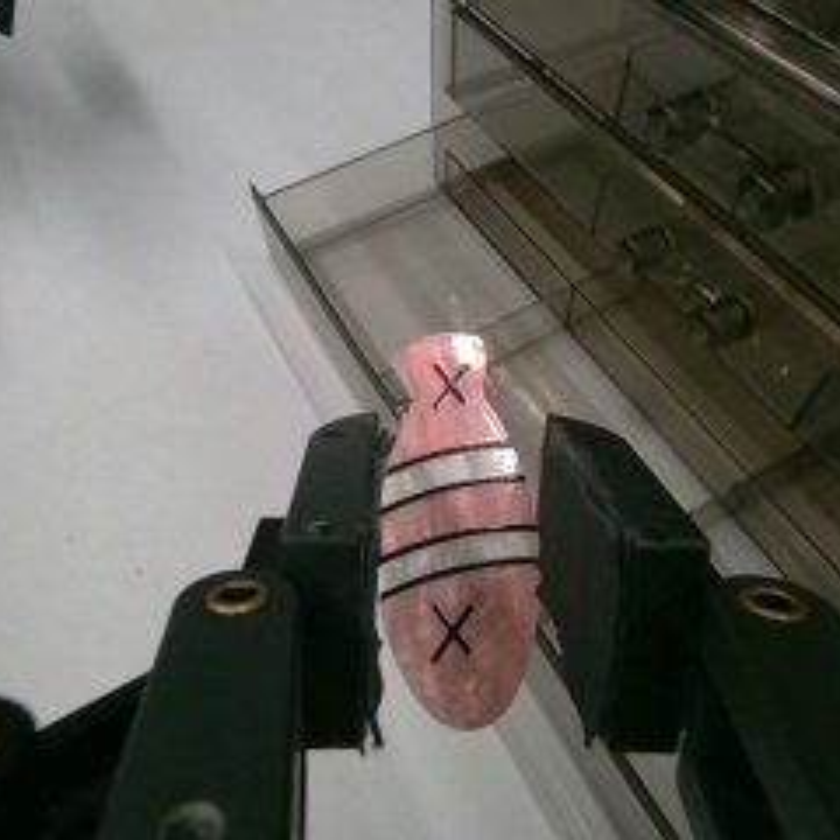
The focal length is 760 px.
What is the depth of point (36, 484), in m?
0.215
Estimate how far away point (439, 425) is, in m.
0.094
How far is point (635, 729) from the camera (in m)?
0.072
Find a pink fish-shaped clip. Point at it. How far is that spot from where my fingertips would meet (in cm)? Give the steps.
Where the fingertips would meet: at (443, 464), depth ~ 11.2 cm
Pink fish-shaped clip: at (460, 533), depth ~ 9.1 cm
Forward = object depth - fingertip depth = 9.1 - 11.2 = -2.1 cm
Right of the fingertips ~ 0.0 cm
Down from the fingertips ~ 0.7 cm
Distance = sqrt(forward**2 + right**2 + down**2) = sqrt((-2.1)**2 + 0.0**2 + 0.7**2) = 2.2 cm
